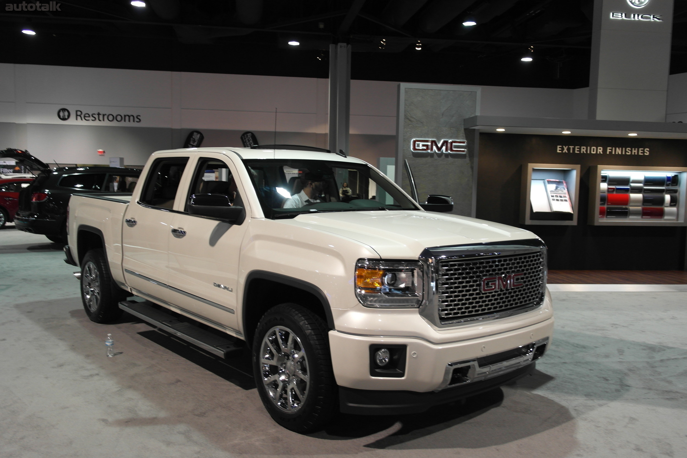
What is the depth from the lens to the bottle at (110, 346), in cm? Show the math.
Edge pixels: (109, 333), (109, 357)
Physical size parallel to the image plane ≈ 21.0 cm
Size in pixels = 357 - 333 = 24 px
Focal length ≈ 570 px
Distance = focal length · physical size / size in pixels = 570 · 21.0 / 24 = 498.8 cm
